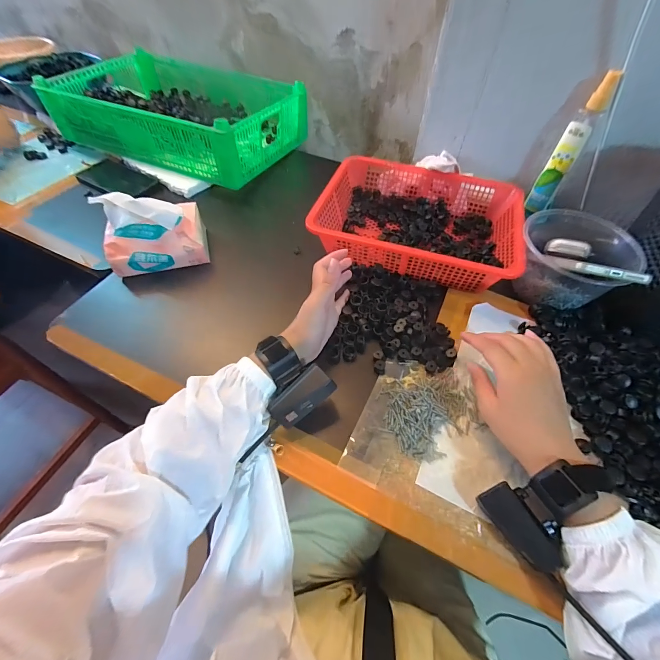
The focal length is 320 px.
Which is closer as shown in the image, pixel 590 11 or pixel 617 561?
pixel 617 561

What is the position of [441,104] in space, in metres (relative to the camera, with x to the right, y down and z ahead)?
(0.194, -0.392, 0.556)

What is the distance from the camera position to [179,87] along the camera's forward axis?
2.623 feet

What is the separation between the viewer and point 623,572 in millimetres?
231

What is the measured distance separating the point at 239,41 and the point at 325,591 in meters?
1.039

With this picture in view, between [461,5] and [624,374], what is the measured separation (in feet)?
1.789

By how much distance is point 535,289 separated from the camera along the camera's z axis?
1.465 feet

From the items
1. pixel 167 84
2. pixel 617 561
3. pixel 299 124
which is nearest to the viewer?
pixel 617 561

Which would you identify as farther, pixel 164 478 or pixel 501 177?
pixel 501 177

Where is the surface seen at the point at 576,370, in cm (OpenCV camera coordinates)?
(30.2, 5.0, 38.9)

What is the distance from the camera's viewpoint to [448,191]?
21.98 inches

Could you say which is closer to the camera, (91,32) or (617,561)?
(617,561)

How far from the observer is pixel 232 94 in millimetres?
752

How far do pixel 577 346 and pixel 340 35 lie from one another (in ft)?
2.321

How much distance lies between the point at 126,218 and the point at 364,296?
365 millimetres

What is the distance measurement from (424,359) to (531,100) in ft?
1.597

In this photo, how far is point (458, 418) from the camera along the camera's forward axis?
36.4cm

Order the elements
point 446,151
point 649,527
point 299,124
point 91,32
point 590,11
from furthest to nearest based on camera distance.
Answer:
point 91,32 → point 299,124 → point 446,151 → point 590,11 → point 649,527

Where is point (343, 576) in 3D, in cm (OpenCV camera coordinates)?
(1.8, 31.4, 40.5)

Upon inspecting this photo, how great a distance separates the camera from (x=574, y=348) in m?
0.401

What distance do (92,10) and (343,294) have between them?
3.552ft

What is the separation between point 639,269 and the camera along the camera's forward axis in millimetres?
397

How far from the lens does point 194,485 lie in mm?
294
